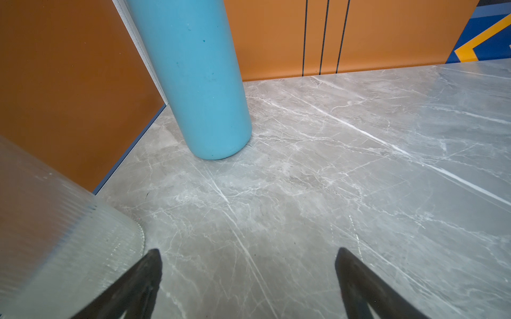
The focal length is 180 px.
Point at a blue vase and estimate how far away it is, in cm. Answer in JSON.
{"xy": [183, 28], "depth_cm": 14.7}
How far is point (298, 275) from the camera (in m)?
0.147
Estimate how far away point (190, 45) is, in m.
0.155
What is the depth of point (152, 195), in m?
0.228
